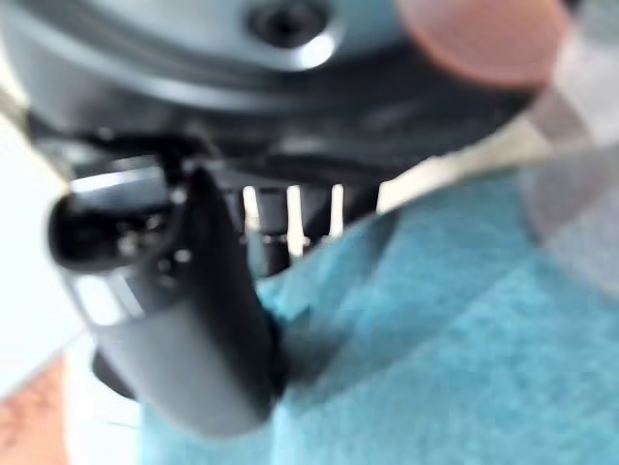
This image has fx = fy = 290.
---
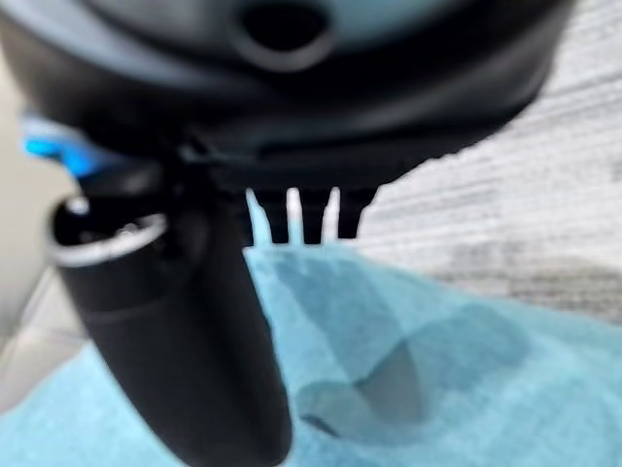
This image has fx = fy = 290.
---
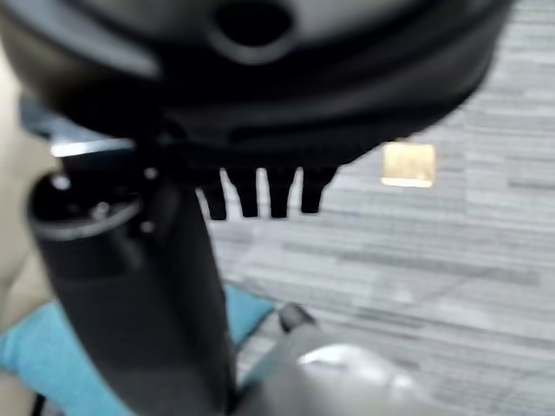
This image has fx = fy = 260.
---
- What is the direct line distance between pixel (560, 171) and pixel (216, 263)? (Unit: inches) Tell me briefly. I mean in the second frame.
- Roughly 11.1 inches.
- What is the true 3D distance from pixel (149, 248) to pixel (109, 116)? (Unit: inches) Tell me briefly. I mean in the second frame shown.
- Around 1.0 inches.
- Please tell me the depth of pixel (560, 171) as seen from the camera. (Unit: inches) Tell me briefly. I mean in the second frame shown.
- 9.1 inches or so.
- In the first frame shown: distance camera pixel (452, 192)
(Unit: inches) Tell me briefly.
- I'd say 3.8 inches.
